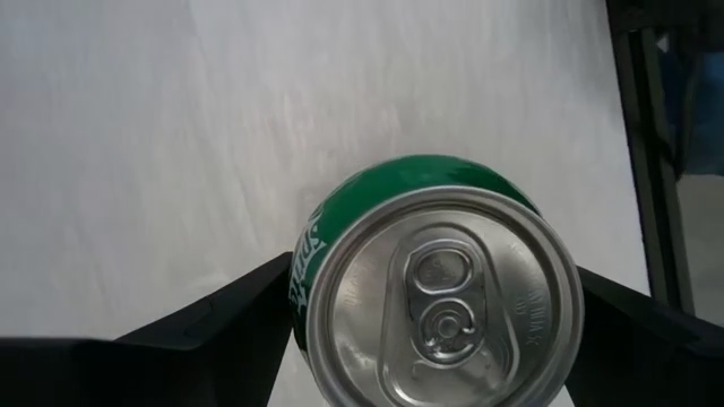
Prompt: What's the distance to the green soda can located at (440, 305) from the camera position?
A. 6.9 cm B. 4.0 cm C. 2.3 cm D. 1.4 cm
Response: A

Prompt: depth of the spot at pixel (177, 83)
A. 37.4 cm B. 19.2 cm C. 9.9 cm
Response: B

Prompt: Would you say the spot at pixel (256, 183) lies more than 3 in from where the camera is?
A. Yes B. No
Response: A

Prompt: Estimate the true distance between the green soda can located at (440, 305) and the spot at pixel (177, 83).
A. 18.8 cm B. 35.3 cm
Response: A

